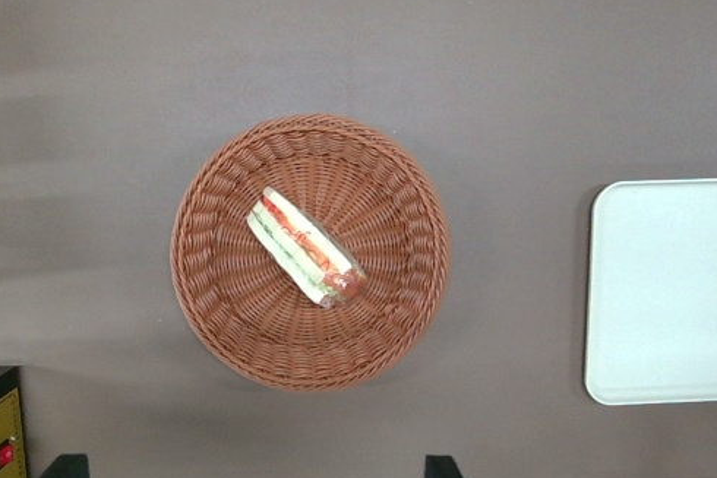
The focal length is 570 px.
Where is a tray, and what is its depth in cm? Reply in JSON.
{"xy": [678, 253], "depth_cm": 62.5}
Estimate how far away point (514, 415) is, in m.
0.657
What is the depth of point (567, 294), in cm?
63.4
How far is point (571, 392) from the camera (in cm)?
65.3
